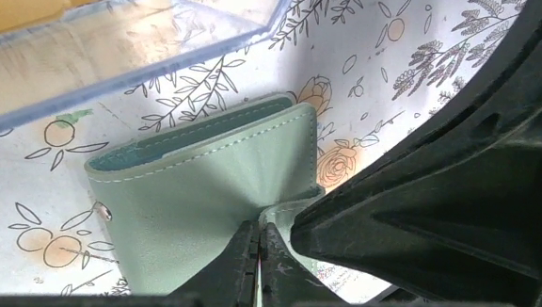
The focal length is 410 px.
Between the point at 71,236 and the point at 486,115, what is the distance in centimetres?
12.9

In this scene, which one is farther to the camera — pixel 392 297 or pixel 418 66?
pixel 392 297

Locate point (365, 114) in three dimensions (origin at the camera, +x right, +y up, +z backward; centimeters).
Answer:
(4.2, 1.7, -18.1)

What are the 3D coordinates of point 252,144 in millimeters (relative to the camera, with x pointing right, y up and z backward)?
(-6, 3, -135)

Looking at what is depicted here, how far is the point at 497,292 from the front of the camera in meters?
0.12

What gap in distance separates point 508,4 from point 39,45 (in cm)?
20.6

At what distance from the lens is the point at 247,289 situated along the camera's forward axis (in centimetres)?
8.3

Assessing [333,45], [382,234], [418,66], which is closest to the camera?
[382,234]

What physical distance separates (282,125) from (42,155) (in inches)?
2.96

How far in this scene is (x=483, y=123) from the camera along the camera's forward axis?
0.341ft

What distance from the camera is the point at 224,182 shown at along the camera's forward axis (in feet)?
0.44

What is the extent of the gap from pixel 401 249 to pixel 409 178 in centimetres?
3.0

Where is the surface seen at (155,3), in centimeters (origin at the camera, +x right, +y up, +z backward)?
(-3.2, 4.2, -11.5)

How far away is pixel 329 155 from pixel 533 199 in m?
0.08

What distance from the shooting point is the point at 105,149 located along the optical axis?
125 millimetres

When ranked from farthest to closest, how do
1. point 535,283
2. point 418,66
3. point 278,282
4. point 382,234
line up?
point 418,66
point 382,234
point 535,283
point 278,282

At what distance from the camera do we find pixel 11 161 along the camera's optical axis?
11.2 cm

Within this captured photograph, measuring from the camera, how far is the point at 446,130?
0.395 feet

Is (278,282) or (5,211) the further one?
(5,211)

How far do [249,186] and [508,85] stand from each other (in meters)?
0.08

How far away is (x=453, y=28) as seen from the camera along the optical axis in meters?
0.19

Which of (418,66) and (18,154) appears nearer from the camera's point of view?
(18,154)

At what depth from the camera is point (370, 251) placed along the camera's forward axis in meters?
0.14
